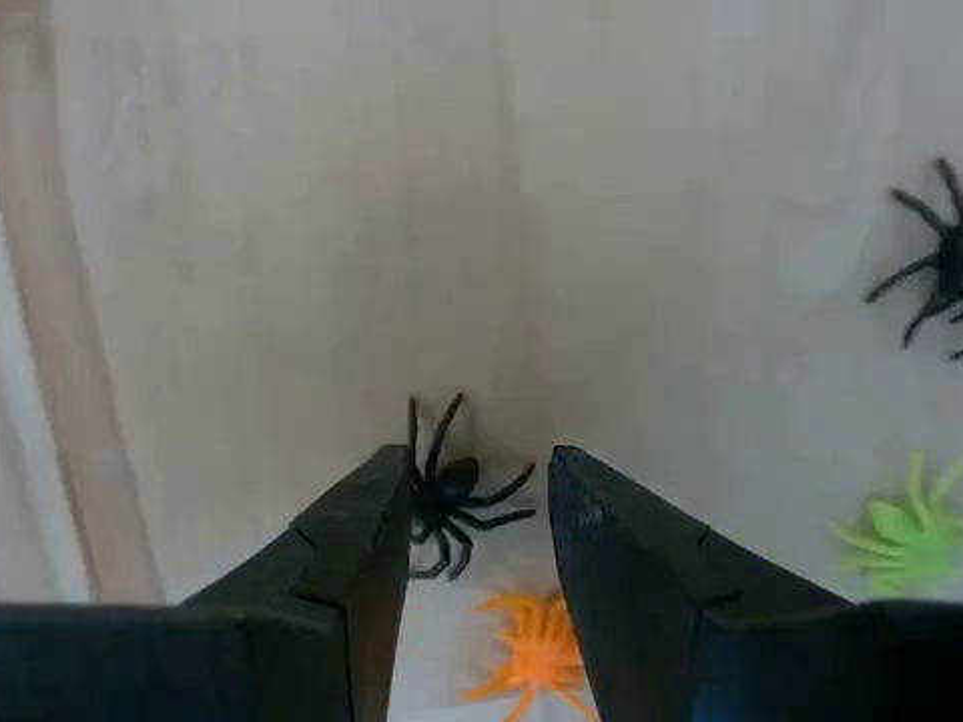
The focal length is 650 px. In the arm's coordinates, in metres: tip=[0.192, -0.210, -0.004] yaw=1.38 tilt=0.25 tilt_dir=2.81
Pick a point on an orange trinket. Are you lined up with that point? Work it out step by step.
Orange trinket: at (534, 646)
Spot straight below the gripper: (479, 461)
Gap right in the image ~ 0.012 m
Gap up in the image ~ -0.039 m
Image right, in the arm's axes = (cos(yaw), sin(yaw)) = (cos(1.38), sin(1.38)) = (0.190, 0.982)
Image up, in the arm's axes = (-sin(yaw), cos(yaw)) = (-0.982, 0.190)
Move = gap right * image right + gap up * image up = 0.012 * (0.190, 0.982) + (-0.039) * (-0.982, 0.190) = (0.041, 0.004) m
Goal = tip + move = (0.192, -0.210) + (0.041, 0.004) = (0.233, -0.206) m
Length of the move = sqrt(0.041**2 + 0.004**2) = 0.041 m
Lined up (within 0.02 m)? 0.041 >= 0.02, so no
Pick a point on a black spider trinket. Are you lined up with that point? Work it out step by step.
Black spider trinket: at (454, 498)
Spot straight below the gripper: (479, 461)
Gap right in the image ~ -0.005 m
Gap up in the image ~ -0.007 m
Image right, in the arm's axes = (cos(yaw), sin(yaw)) = (cos(1.38), sin(1.38)) = (0.190, 0.982)
Image up, in the arm's axes = (-sin(yaw), cos(yaw)) = (-0.982, 0.190)
Move = gap right * image right + gap up * image up = -0.005 * (0.190, 0.982) + (-0.007) * (-0.982, 0.190) = (0.006, -0.006) m
Goal = tip + move = (0.192, -0.210) + (0.006, -0.006) = (0.198, -0.216) m
Length of the move = sqrt(0.006**2 + (-0.006)**2) = 0.008 m
Lined up (within 0.02 m)? 0.008 < 0.02, so yes
